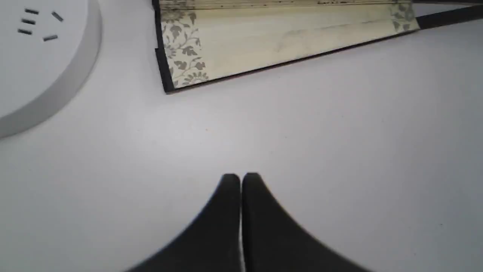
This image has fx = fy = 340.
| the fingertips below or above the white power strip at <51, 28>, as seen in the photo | Below |
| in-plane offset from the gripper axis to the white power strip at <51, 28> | Left: 10.7 centimeters and up: 4.9 centimeters |
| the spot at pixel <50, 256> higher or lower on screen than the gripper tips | Lower |
